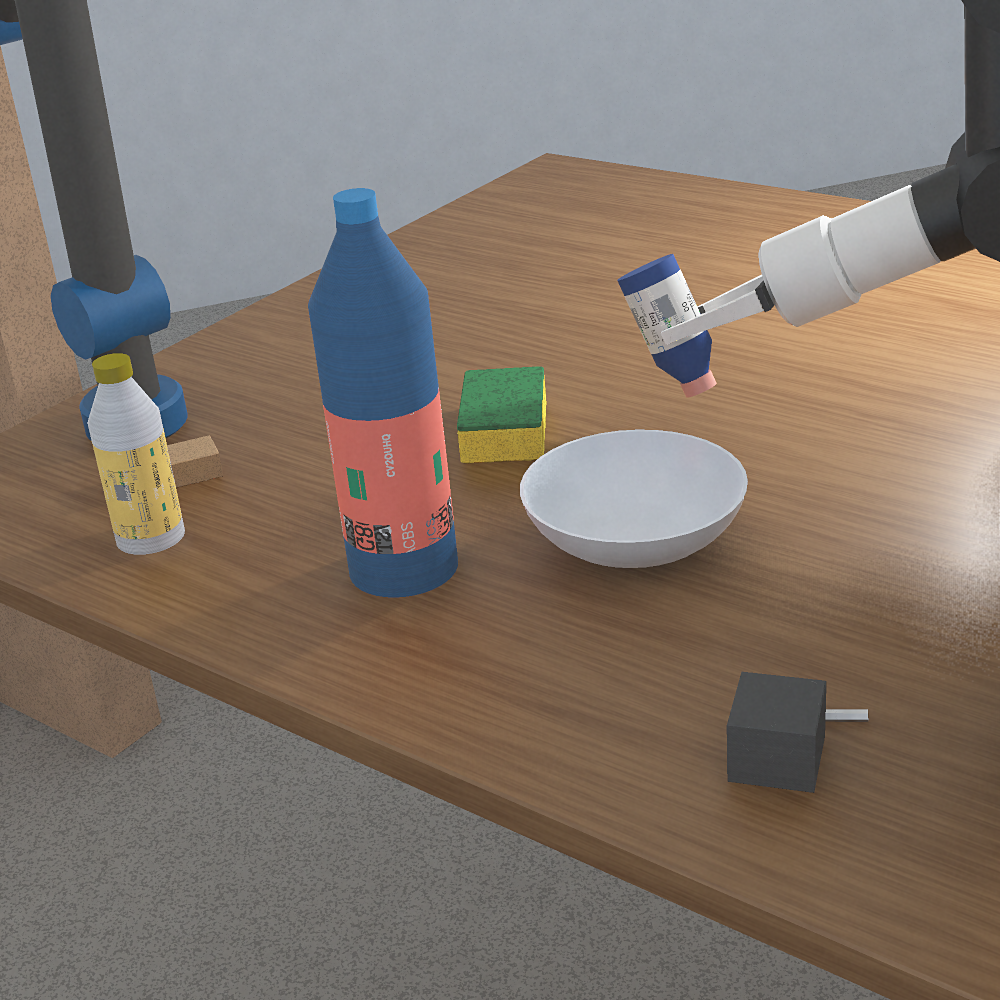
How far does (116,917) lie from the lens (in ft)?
7.404

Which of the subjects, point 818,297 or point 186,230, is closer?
point 818,297

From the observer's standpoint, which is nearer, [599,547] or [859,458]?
[599,547]

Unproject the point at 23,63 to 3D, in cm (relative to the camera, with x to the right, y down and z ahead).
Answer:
(-115.5, -105.8, 381.4)

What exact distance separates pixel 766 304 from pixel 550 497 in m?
0.245

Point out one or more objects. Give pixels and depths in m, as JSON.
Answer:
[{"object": "bottle", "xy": [133, 461], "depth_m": 1.271}, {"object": "block", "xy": [776, 731], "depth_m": 0.975}]

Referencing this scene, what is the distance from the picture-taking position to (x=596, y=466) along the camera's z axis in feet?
4.333

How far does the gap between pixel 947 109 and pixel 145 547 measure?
12.788 ft

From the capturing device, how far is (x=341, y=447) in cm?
117.3

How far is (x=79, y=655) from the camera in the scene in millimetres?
2478

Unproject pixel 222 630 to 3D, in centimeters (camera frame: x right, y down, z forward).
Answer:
(-21.3, 10.0, 120.5)

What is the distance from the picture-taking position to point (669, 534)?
4.150 ft

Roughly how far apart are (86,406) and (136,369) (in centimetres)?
6.6

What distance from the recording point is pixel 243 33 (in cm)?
393.8

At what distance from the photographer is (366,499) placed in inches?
46.64

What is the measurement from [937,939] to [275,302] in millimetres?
1122

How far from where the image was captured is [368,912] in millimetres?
2224

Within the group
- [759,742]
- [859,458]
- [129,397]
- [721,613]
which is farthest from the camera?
[859,458]
